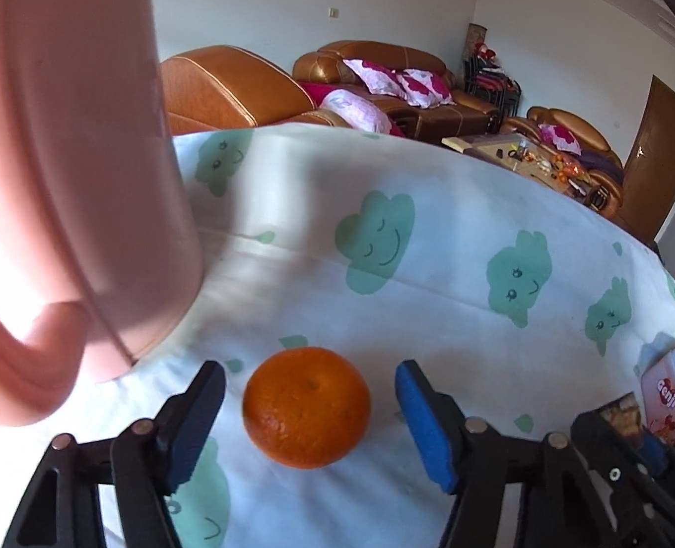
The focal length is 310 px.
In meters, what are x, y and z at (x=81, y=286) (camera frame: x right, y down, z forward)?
(-0.095, 0.003, 0.083)

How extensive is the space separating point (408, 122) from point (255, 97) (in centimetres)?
138.7

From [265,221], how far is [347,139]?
0.250 feet

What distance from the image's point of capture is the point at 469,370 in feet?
0.47

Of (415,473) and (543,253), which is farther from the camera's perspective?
(543,253)

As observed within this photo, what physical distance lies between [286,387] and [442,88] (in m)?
3.17

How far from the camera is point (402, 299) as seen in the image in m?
0.17

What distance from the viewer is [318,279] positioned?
0.17 m

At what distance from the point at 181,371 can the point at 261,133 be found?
156 millimetres

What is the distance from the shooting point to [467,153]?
4.385 feet

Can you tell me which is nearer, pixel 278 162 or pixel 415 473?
pixel 415 473

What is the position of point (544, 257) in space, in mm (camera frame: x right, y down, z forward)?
(133, -12, 161)

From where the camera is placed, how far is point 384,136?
0.654ft

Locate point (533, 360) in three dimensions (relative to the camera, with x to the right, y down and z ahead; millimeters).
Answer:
(122, 51, 152)

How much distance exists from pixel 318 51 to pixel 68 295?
2.67 m

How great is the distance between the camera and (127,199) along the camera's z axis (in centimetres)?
9.7

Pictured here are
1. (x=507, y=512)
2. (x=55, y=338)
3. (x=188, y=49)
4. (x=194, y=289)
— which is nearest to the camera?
(x=55, y=338)

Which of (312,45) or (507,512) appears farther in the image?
(312,45)

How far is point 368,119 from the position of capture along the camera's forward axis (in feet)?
3.47

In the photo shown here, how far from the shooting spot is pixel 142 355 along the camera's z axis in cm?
12.4

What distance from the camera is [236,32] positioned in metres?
1.54

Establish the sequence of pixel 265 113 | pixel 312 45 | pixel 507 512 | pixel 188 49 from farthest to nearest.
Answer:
pixel 312 45, pixel 188 49, pixel 265 113, pixel 507 512

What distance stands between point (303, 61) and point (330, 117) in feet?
5.20
